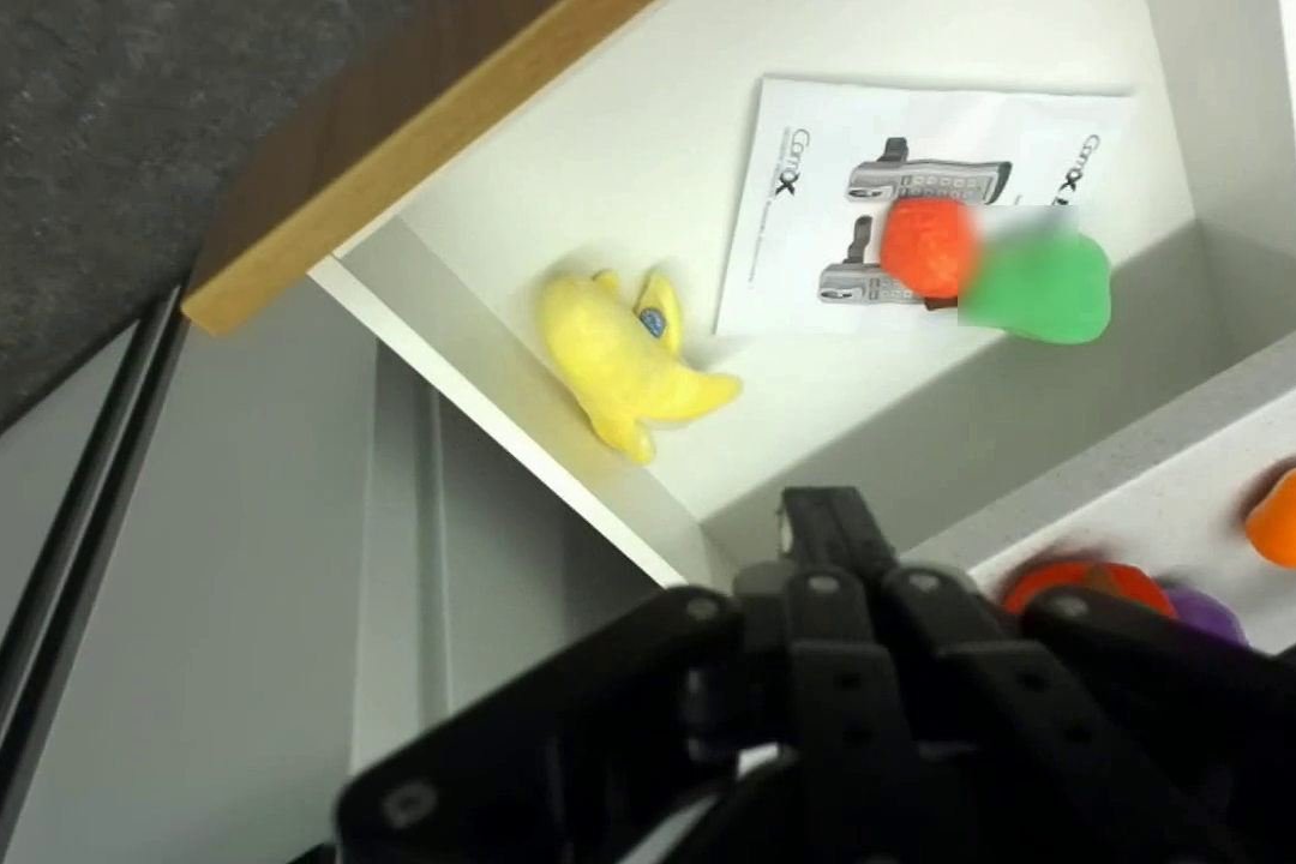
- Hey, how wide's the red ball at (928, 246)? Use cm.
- 5.4 cm wide.
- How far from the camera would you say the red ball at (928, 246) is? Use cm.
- I'd say 48.6 cm.
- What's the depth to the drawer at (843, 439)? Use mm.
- Its depth is about 598 mm.
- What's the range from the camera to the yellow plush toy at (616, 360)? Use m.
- Roughly 0.477 m from the viewpoint.
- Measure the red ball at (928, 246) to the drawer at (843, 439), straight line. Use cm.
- Somewhere around 15.7 cm.
